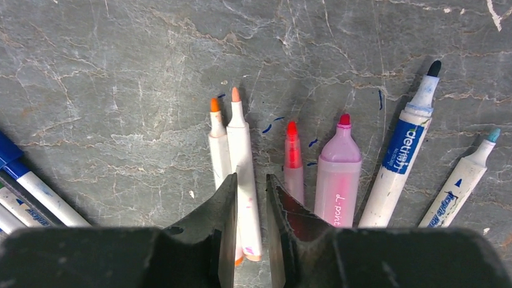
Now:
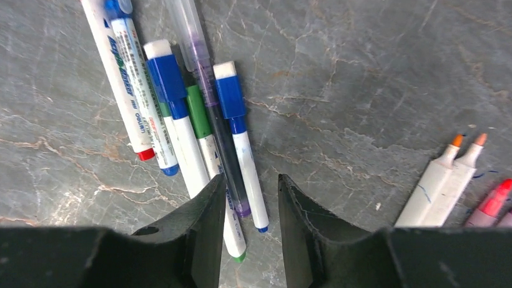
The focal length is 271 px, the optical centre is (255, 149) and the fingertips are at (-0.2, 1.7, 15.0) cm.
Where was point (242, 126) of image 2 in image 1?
[20, 169]
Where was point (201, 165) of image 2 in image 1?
[5, 216]
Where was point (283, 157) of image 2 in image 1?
[82, 181]
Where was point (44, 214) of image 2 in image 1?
out of view
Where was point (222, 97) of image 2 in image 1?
out of view
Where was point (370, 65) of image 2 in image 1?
[90, 69]
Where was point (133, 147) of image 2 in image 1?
out of view
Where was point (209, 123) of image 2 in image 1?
out of view
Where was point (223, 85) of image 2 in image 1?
out of view
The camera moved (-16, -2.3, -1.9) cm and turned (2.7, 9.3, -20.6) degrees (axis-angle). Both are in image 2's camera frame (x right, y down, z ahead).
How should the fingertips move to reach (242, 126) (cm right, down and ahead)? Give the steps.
In image 1: (20, 169)
Lens distortion: small
Without the rotation = (20, 169) rotated by (-2.7, -9.3, 20.6) degrees = (-61, 79)
Parallax in x = -61 - 242 = -303 px
Pixels from centre = -61 - 255 = -316 px
Depth = (focal length · move right - pixels from centre · move ahead) / parallax = (271 · (-16) - (-316) · (-1.9)) / (-303) = (-4336 - 600.4) / (-303) = -4936.4 / (-303) = 16.3 cm
Right of the camera = (x - centre x) · depth / focal length = (242 - 255) · 16.3 / 271 = -0.8 cm
Down from the camera = (y - centre y) · depth / focal length = (126 - 149) · 16.3 / 271 = -1.4 cm
Offset = (right, down, depth) - fingertips = (-0.8, -1.4, 16.3) - (-0.2, 1.7, 15.0) = (-0.6, -3.1, 1.3) cm
Between the fingers? no
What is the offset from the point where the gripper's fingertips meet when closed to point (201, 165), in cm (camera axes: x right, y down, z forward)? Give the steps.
In image 1: (5, 216)
Lens distortion: small
Without the rotation = (5, 216) rotated by (-2.7, -9.3, 20.6) degrees = (-106, 123)
Parallax in x = -106 - 201 = -307 px
Pixels from centre = -106 - 255 = -361 px
Depth = (focal length · move right - pixels from centre · move ahead) / parallax = (271 · (-16) - (-361) · (-1.9)) / (-307) = (-4336 - 685.9) / (-307) = -5021.9 / (-307) = 16.4 cm
Right of the camera = (x - centre x) · depth / focal length = (201 - 255) · 16.4 / 271 = -3.3 cm
Down from the camera = (y - centre y) · depth / focal length = (165 - 149) · 16.4 / 271 = 1.0 cm
Offset = (right, down, depth) - fingertips = (-3.3, 1.0, 16.4) - (-0.2, 1.7, 15.0) = (-3.1, -0.7, 1.4) cm
Between the fingers? maybe
